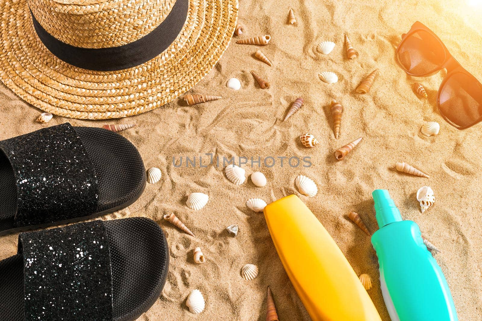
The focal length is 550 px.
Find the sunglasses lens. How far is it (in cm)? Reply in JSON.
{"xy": [420, 53], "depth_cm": 64.2}
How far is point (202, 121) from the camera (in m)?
0.631
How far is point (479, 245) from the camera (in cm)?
56.5
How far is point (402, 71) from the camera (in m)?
0.659
